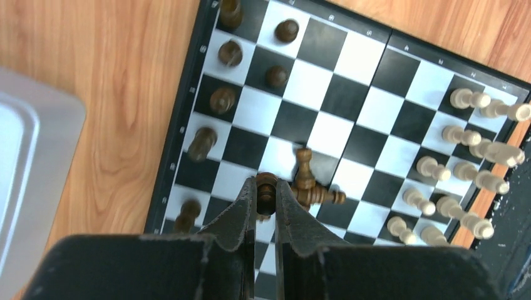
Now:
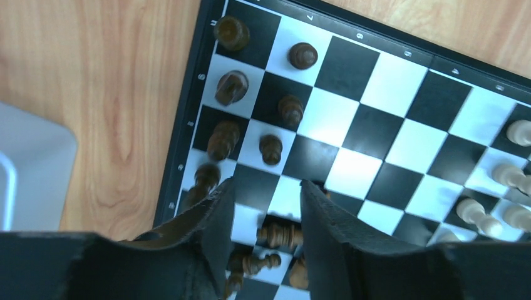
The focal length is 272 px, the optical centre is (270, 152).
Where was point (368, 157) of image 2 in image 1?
[342, 119]
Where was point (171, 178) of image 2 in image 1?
[172, 141]
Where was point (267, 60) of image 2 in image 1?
[258, 35]
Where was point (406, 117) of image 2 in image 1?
[371, 85]
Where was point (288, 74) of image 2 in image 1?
[275, 47]
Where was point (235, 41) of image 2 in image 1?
[234, 13]
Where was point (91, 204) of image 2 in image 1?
[95, 171]
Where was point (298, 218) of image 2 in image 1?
[285, 177]
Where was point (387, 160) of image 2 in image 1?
[358, 123]
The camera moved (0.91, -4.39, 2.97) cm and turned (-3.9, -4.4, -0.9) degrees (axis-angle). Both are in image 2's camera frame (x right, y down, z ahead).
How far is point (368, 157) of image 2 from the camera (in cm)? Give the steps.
Same point in image 1: (342, 119)
Lens distortion: small
Corrected for the turn = (342, 119) rotated by (3.9, 4.4, 0.9) degrees = (366, 100)
Parallax in y = 100 - 157 = -57 px
Pixels from centre = 100 - 152 = -52 px
Depth = (focal length * move down - pixels from centre * move ahead) / parallax = (272 * (-4.39) - (-52) * 2.97) / (-57) = (-1194.08 - (-154.44)) / (-57) = -1039.64 / (-57) = 18.2 cm
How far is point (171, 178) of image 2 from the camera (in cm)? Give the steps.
Same point in image 1: (172, 141)
Lens distortion: small
Corrected for the turn = (172, 141) rotated by (3.9, 4.4, 0.9) degrees = (195, 122)
Parallax in y = 122 - 178 = -56 px
Pixels from centre = 122 - 152 = -30 px
Depth = (focal length * move down - pixels from centre * move ahead) / parallax = (272 * (-4.39) - (-30) * 2.97) / (-56) = (-1194.08 - (-89.1)) / (-56) = -1104.98 / (-56) = 19.7 cm
